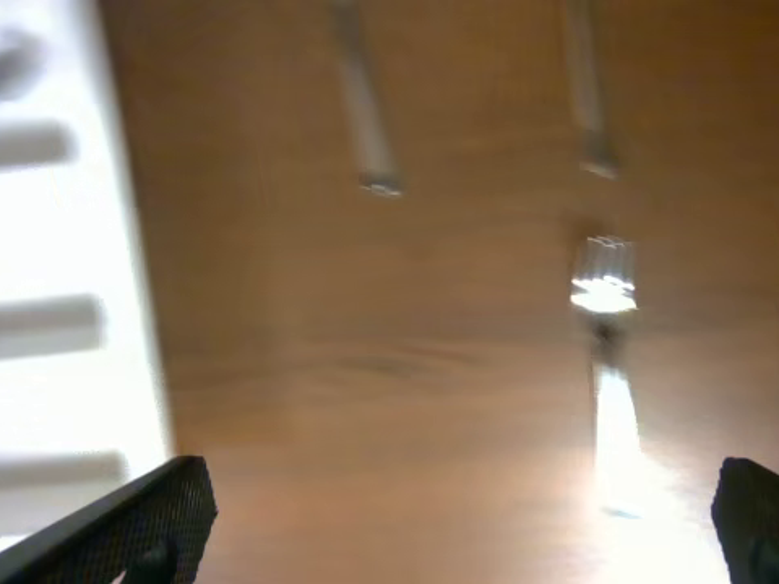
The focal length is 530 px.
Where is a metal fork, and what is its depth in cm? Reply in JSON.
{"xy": [601, 283], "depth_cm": 33.3}
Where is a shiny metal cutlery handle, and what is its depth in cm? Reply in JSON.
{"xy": [377, 163], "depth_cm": 32.5}
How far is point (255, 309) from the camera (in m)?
0.335
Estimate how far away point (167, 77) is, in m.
0.320
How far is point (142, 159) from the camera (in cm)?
32.5
